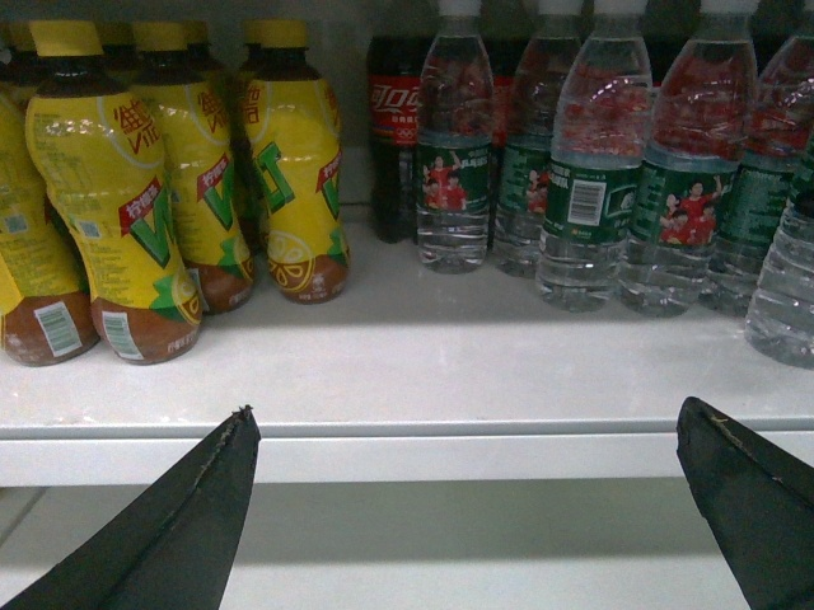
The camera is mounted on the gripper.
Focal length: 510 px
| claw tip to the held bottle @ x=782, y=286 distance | 12.9 inches |
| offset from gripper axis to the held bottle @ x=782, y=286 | 9.1 inches to the right, then 3.1 inches down |
